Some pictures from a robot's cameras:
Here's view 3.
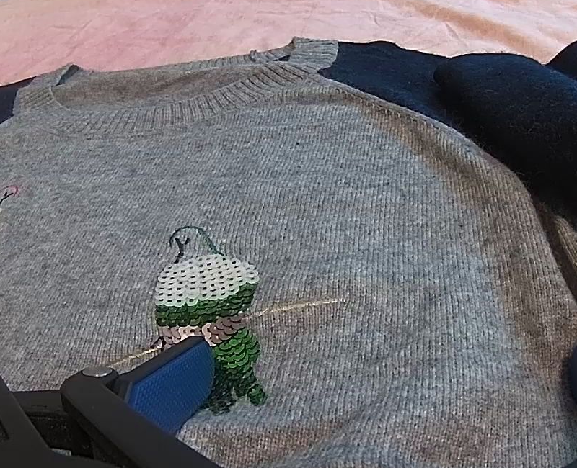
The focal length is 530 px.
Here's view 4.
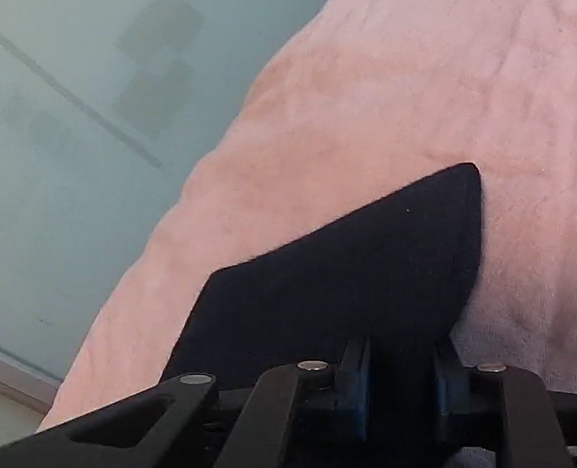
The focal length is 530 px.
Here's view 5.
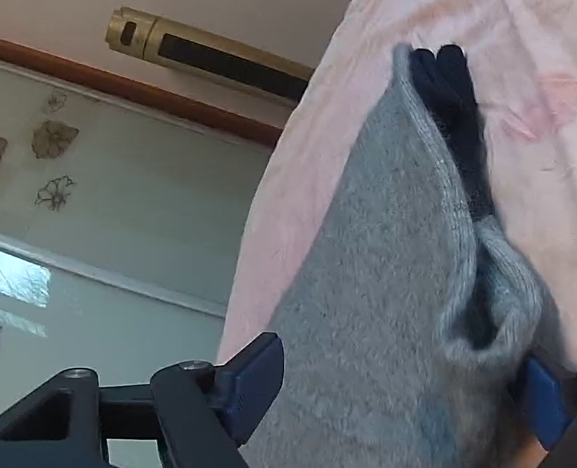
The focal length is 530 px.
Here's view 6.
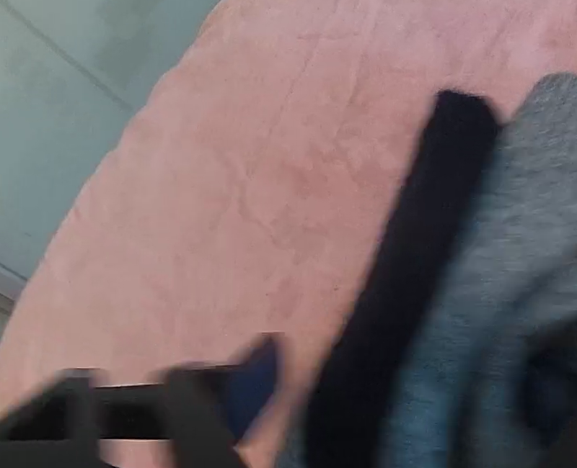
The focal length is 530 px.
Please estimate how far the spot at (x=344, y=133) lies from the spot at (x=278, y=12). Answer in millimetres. 187mm
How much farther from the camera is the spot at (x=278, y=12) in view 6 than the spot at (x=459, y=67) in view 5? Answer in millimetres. 167mm
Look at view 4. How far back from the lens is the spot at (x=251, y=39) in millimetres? 622mm
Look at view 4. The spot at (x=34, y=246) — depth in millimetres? 560mm
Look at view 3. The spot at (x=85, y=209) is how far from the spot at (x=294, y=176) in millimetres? 89mm
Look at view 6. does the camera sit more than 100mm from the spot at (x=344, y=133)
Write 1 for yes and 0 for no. 1
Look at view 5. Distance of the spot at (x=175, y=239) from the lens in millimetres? 1462mm
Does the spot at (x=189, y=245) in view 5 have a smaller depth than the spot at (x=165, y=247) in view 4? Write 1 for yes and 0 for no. 0
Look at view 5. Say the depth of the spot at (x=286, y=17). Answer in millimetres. 1559mm
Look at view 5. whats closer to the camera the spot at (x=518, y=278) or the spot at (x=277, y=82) The spot at (x=518, y=278)
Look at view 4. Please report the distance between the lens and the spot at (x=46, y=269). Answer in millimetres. 572mm
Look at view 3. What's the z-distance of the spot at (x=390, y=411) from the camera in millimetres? 126mm
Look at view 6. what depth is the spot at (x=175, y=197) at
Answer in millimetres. 362mm
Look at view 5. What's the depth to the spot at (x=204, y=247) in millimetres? 1475mm
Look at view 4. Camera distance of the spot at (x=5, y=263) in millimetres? 548mm
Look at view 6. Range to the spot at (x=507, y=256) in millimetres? 166mm
